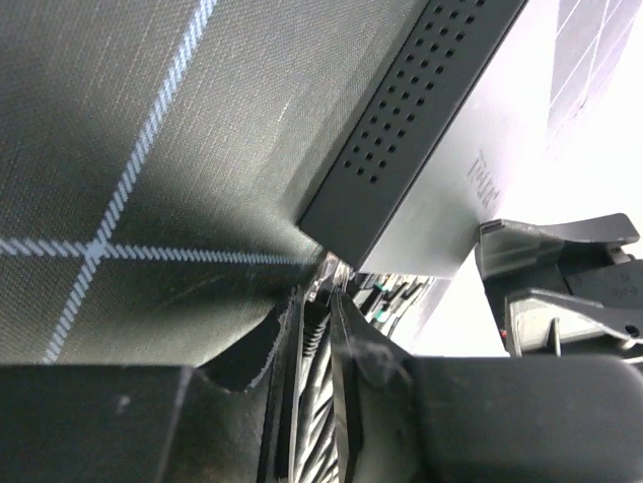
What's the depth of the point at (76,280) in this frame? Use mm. 77 mm from the camera.
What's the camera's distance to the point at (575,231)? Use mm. Depth: 253 mm.
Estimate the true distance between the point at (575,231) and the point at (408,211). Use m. Best guess: 0.190 m.
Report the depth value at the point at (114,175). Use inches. It's about 2.8 in away.
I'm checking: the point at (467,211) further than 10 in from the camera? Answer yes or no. No.
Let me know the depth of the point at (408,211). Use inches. Approximately 4.7 in.
